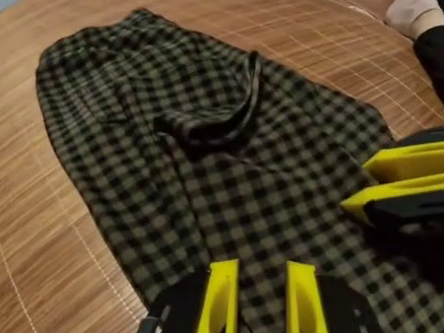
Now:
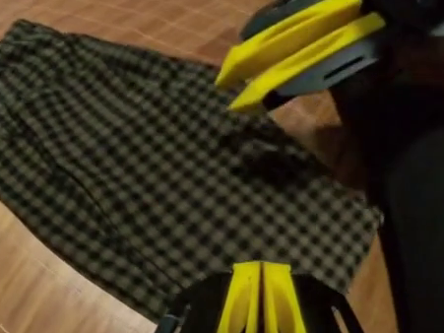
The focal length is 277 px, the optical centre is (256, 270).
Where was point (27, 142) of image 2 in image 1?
[125, 133]
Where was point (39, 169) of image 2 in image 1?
[132, 168]
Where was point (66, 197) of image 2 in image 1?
[155, 207]
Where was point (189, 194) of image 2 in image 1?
[310, 242]
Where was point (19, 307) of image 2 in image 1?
[62, 321]
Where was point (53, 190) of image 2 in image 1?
[141, 195]
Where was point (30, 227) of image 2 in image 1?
[101, 227]
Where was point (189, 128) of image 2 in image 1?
[320, 161]
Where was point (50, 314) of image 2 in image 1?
out of view
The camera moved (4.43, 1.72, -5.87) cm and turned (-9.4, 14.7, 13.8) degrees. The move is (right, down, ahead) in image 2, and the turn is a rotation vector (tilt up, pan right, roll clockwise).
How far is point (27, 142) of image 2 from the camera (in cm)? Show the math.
Same point in image 1: (125, 133)
Lens distortion: too large to triangulate
Depth by eye ≈ 23.0 cm
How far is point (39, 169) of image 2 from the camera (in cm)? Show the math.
Same point in image 1: (132, 168)
Lens distortion: too large to triangulate
Depth by eye ≈ 23.2 cm
